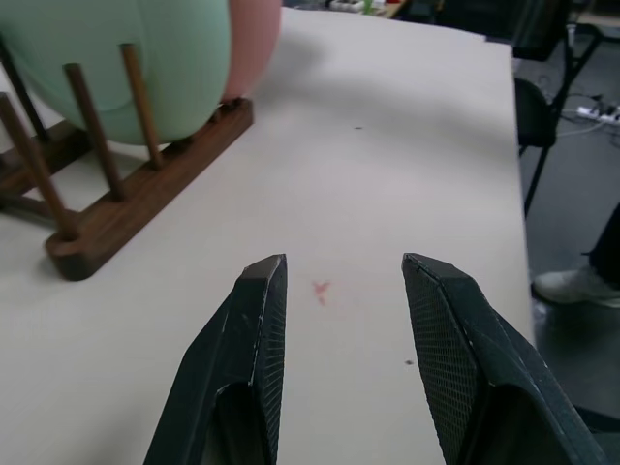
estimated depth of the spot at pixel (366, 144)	0.33 m
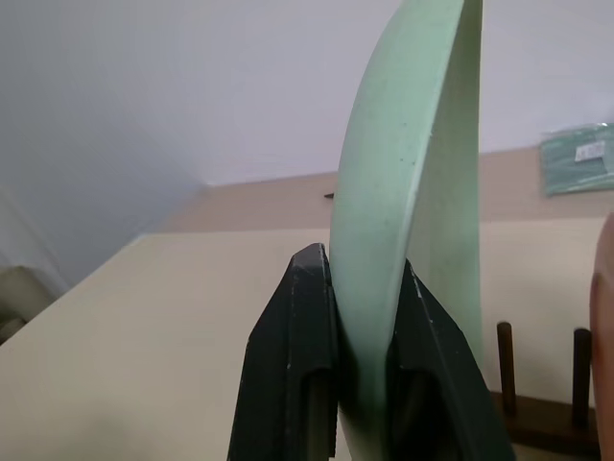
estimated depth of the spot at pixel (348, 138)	0.07 m
